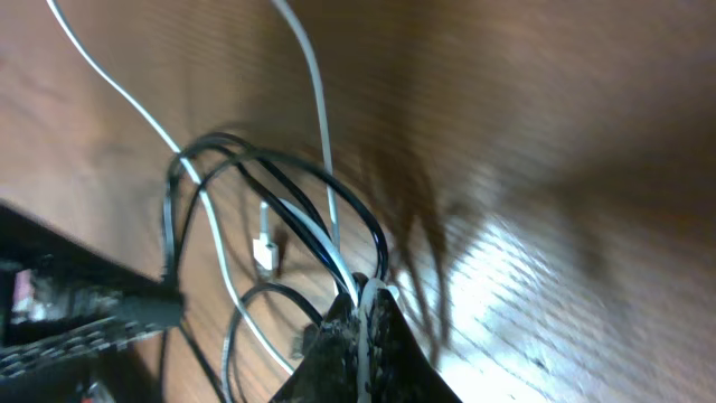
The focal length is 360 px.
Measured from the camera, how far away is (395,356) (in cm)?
6.7

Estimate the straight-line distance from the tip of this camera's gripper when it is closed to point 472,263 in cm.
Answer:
6.2

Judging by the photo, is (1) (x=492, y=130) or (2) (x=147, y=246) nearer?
(1) (x=492, y=130)

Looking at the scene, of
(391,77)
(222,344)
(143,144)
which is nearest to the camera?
(391,77)

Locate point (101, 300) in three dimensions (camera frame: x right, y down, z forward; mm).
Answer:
(-95, 38, 135)

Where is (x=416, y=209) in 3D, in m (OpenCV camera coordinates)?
(0.025, 0.004, 0.148)

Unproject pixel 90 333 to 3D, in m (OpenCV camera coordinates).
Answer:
(-0.103, 0.052, 0.139)

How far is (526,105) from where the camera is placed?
0.119 meters

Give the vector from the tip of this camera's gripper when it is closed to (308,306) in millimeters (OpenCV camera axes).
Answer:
(-24, 20, 94)

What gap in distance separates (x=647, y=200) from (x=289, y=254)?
0.504 feet

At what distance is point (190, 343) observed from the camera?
0.272 m

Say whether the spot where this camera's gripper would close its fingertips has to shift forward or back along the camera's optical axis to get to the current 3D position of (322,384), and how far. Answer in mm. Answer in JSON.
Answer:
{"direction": "back", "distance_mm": 36}

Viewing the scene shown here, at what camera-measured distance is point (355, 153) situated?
0.532ft

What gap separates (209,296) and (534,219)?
0.212m

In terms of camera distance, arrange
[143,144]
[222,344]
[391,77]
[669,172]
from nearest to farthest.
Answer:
1. [669,172]
2. [391,77]
3. [222,344]
4. [143,144]

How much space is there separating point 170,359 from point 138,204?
130mm

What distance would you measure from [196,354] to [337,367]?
247 millimetres

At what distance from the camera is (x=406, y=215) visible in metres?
0.151

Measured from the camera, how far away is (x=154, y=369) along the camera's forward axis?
0.317 m

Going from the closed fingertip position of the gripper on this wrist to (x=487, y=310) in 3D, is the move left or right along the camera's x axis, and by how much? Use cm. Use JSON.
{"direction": "right", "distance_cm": 5.0}

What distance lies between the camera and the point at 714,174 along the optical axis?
0.311 feet

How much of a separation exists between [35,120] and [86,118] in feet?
0.544

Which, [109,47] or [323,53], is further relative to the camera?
[109,47]

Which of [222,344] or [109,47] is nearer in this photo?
[222,344]

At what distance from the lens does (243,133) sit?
20.6 centimetres

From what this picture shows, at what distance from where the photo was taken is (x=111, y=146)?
315 mm

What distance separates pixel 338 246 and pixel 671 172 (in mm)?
124
